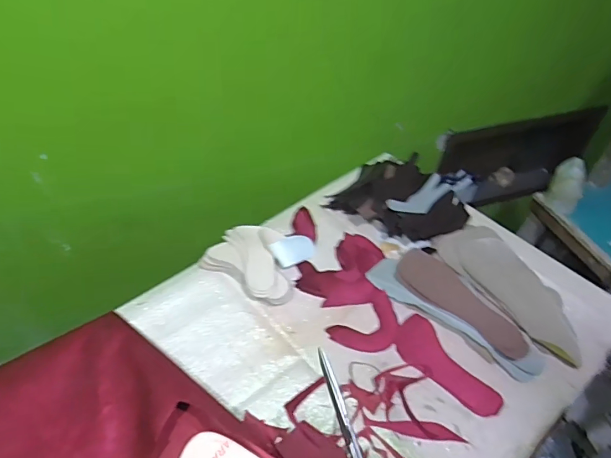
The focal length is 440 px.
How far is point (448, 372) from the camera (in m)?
0.72
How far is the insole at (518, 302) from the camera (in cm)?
80.5
